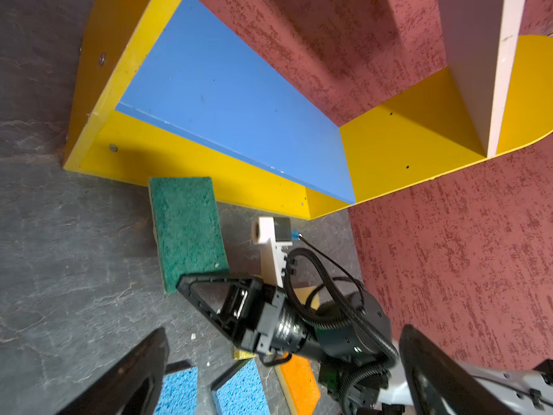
jaw alignment to the blue sponge at (239, 396) = left: 63 mm; down: 296 mm
remaining stroke from the fingertips to the blue sponge at (239, 396) = 127 mm
the green sponge at (186, 219) L/R of the fingertips = left
jaw tips to the green sponge at (186, 219) forward along the approach axis = 169 mm
